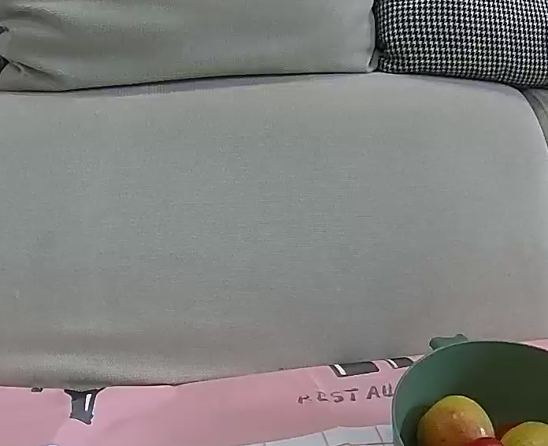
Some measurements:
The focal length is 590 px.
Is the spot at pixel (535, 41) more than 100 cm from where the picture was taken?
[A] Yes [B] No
B
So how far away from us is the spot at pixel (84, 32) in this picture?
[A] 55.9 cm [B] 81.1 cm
A
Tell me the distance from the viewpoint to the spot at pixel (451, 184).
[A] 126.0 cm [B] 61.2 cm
B
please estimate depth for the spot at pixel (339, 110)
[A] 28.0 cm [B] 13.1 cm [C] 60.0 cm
C
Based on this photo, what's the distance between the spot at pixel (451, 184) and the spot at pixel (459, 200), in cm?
1.8 cm
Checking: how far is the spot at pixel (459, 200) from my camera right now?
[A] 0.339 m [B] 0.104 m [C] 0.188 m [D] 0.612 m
D
